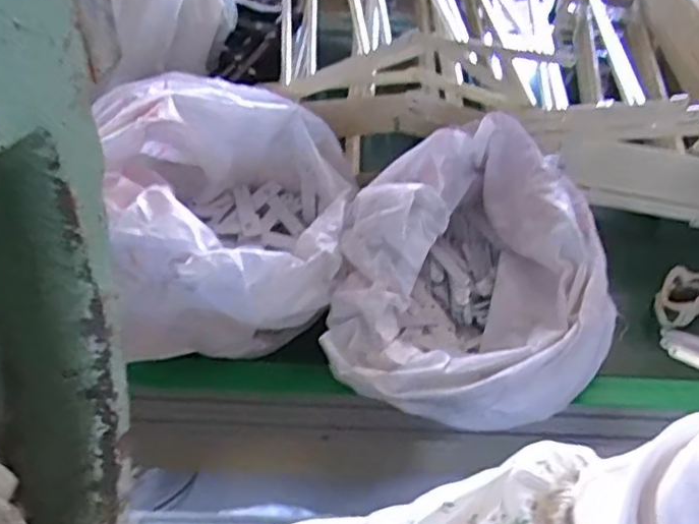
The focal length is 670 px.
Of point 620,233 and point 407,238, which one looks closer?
point 407,238

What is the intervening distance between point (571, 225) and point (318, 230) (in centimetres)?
28.6

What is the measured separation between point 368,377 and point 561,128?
19.04 inches

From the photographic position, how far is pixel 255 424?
2.572ft

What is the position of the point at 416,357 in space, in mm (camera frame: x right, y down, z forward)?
(67, 94, 654)

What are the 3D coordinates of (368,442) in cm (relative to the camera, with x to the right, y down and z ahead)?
(2.4, 21.8, 80.7)

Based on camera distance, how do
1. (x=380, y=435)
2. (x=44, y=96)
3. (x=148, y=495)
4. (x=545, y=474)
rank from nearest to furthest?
(x=44, y=96), (x=545, y=474), (x=380, y=435), (x=148, y=495)

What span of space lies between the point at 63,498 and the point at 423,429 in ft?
1.945

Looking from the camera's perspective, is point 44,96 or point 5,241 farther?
point 5,241

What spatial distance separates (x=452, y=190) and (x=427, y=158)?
0.094 meters

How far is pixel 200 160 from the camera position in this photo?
2.748 feet

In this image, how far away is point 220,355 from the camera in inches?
29.24

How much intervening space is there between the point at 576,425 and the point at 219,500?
34.56 inches

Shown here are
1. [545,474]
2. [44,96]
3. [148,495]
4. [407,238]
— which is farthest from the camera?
[148,495]

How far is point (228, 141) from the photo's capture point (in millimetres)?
829

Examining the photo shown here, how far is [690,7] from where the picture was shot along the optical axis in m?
1.101

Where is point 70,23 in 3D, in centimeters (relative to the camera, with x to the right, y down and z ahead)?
(-6.0, -5.1, 15.4)

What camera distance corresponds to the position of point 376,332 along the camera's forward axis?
66.3 centimetres

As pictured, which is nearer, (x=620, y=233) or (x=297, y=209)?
(x=297, y=209)

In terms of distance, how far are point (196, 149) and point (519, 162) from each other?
1.294ft

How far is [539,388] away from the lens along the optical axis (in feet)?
2.158

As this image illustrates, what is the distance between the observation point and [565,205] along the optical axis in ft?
2.507

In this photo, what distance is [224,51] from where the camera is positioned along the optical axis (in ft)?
3.677
